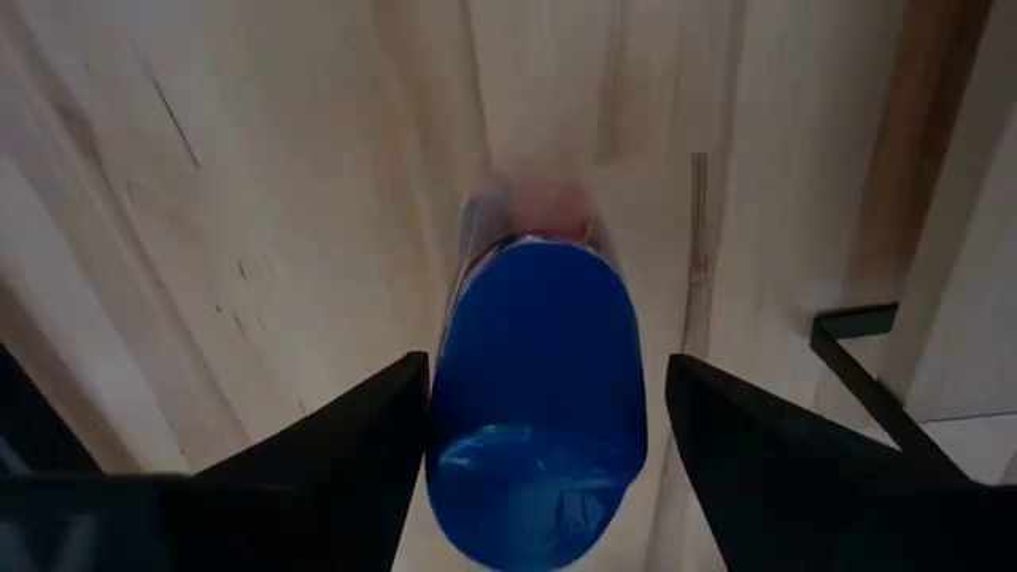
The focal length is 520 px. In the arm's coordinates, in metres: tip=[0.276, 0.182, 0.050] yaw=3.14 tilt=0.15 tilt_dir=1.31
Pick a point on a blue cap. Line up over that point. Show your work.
Blue cap: pixel (541, 415)
Where the gripper would land: (559, 380)
Gap right in the picture: about -0.004 m
Gap up in the picture: about 0.010 m, after correcting for the viewing angle (in raw pixels, the point is below the landing spot)
Picture right, in the arm's axes = (cos(yaw), sin(yaw)) = (cos(3.14), sin(3.14)) = (-1.000, 0.002)
Picture up, in the arm's axes = (-sin(yaw), cos(yaw)) = (-0.002, -1.000)
Move = gap right * picture right + gap up * picture up = -0.004 * (-1.000, 0.002) + 0.010 * (-0.002, -1.000) = (0.004, -0.010) m
New position = tip + move = (0.276, 0.182) + (0.004, -0.010) = (0.280, 0.172) m
Distance to move = sqrt(0.004^2 + (-0.010)^2) = 0.011 m
Already lined up (within 0.02 m)? 0.011 < 0.02, so yes
